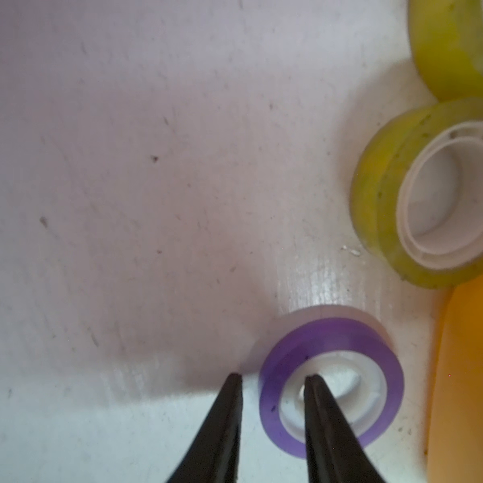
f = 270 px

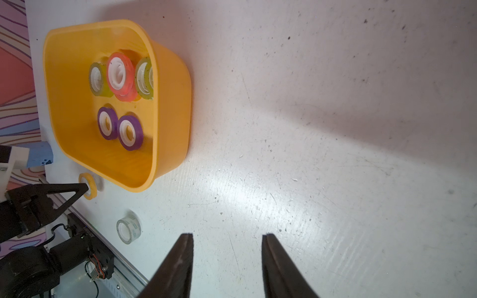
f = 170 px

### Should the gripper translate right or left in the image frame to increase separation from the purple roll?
right

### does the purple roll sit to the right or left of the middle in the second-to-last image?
right

